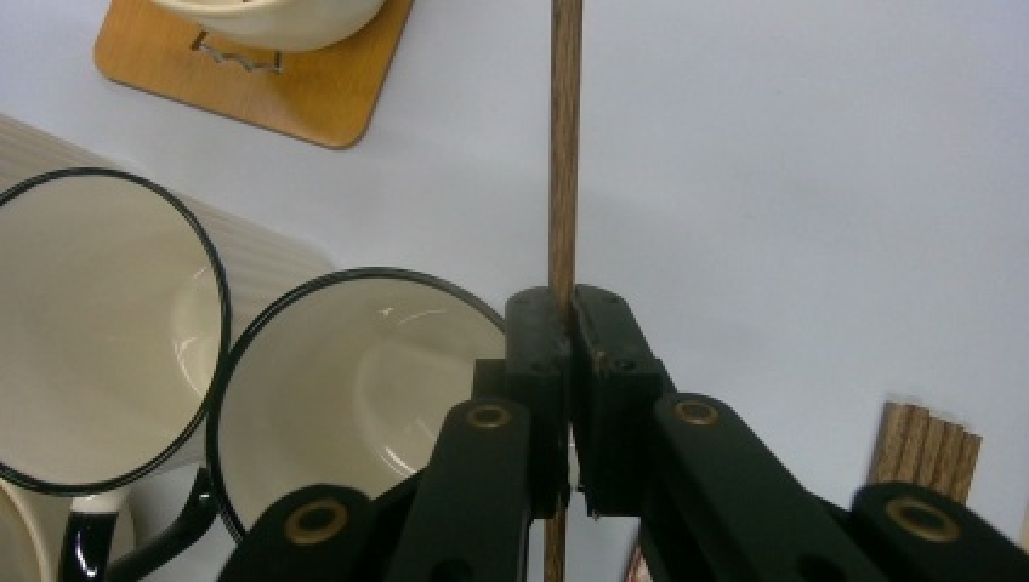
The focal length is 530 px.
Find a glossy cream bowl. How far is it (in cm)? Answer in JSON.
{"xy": [280, 25], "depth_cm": 18.7}
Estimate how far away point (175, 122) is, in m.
0.247
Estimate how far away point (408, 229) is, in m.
0.234
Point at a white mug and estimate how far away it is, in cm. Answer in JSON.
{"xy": [141, 272], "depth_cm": 20.3}
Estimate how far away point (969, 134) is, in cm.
21.8
